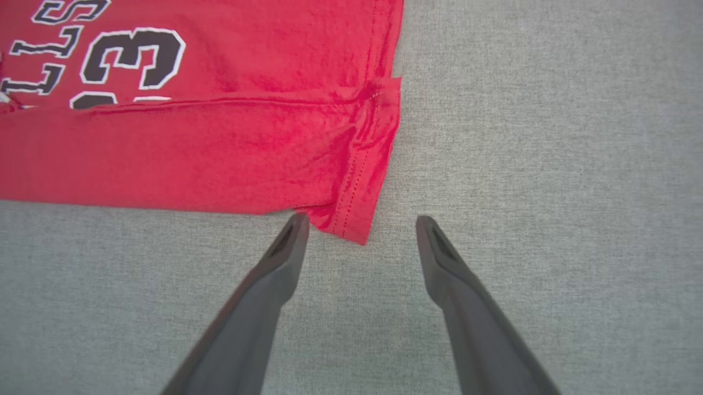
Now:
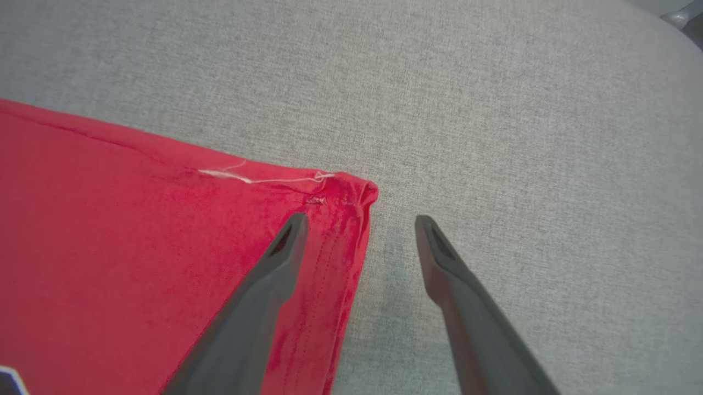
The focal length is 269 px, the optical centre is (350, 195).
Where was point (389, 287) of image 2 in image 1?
[469, 72]
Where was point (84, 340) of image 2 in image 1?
[233, 153]
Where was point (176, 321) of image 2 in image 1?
[302, 123]
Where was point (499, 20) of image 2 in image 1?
out of view
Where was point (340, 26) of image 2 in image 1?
out of view
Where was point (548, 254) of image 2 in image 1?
[607, 29]
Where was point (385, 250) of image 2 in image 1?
[459, 45]
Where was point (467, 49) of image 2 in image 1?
out of view
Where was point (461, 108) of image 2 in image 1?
out of view
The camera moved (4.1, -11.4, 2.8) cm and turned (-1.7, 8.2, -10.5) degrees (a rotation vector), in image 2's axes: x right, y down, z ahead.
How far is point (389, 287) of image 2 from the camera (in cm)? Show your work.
Match in image 1: (469, 72)
Lens distortion: small
Corrected for the turn = (469, 72) rotated by (1.7, -8.2, 10.5) degrees = (447, 89)
Shift in y = 89 − 287 = -198 px
Pixels from centre = 89 − 195 = -106 px
Depth = (focal length × move down − pixels from centre × move ahead) ÷ shift = (269 × (-11.4) − (-106) × 2.8) ÷ (-198) = (-3066.6 − (-296.8)) ÷ (-198) = -2769.8 ÷ (-198) = 14.0 cm
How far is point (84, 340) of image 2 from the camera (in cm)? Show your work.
Match in image 1: (233, 153)
Lens distortion: too large to triangulate
Depth by eye ≈ 12.1 cm
